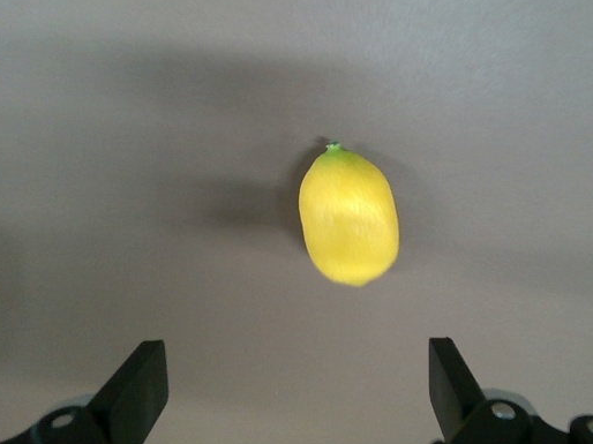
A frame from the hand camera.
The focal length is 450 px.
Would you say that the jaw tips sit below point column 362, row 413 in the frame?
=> No.
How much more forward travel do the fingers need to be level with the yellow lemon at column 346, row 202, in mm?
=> 102 mm.
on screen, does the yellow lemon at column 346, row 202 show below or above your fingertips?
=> Above.
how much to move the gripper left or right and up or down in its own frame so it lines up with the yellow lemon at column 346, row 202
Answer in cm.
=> Right: 2.3 cm / up: 3.6 cm.
